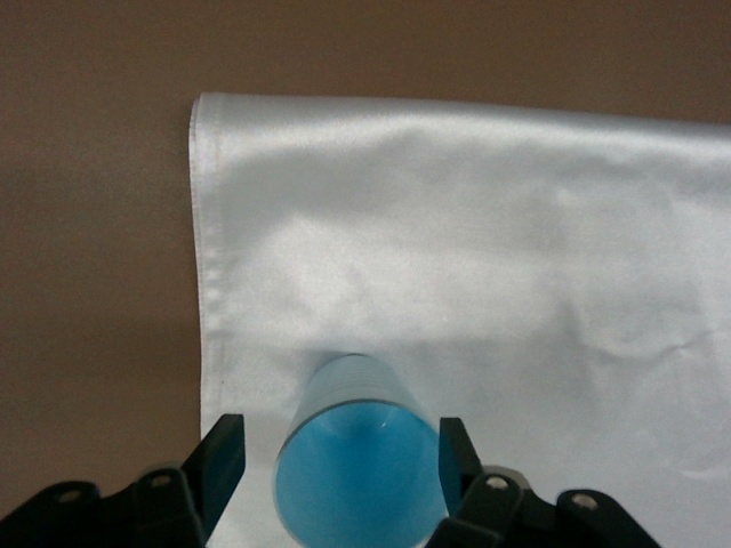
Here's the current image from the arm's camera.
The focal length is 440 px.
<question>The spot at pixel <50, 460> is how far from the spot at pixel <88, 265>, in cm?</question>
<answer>12.2 centimeters.</answer>
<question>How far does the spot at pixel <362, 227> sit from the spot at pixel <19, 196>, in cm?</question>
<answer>18.6 centimeters.</answer>
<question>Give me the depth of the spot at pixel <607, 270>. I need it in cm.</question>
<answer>25.8 centimeters.</answer>
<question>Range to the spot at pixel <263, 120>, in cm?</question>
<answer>21.9 centimeters.</answer>
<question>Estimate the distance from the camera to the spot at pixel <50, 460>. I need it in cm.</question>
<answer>26.2 centimeters.</answer>
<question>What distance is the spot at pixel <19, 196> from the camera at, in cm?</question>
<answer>23.7 centimeters.</answer>
